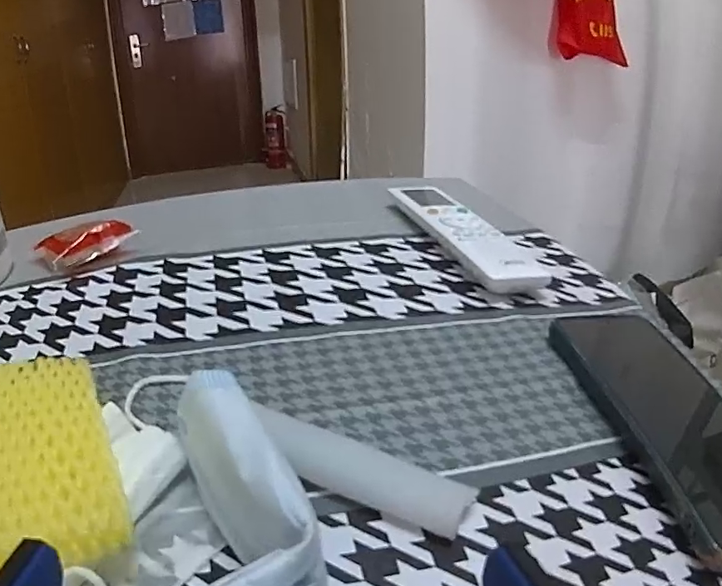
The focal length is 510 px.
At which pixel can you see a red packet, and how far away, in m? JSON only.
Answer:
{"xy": [84, 242], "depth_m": 0.338}

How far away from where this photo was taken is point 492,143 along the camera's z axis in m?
1.351

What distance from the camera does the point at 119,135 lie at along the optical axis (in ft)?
10.774

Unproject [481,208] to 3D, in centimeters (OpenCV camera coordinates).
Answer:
(11.6, -8.3, 47.7)

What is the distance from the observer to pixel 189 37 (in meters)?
3.228

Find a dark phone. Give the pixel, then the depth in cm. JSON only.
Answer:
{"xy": [679, 431], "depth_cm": 19.5}

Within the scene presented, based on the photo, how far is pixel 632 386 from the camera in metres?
0.222

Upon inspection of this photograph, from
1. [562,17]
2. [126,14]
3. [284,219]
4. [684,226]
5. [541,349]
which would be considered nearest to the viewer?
[541,349]

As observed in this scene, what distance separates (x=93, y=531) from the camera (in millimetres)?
122

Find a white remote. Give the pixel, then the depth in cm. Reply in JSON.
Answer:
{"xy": [471, 236], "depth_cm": 35.2}

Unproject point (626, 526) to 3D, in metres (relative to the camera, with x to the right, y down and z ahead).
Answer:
(0.107, 0.082, 0.163)

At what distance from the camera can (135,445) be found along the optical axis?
0.551 ft

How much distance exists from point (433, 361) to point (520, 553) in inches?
6.25

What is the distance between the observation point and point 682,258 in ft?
5.626

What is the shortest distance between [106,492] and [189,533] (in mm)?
35

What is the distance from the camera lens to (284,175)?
339.8 centimetres

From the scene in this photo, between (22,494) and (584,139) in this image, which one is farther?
(584,139)

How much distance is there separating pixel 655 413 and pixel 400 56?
1.381m

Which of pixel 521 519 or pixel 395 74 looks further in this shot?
pixel 395 74

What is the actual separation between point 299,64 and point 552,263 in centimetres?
281.1
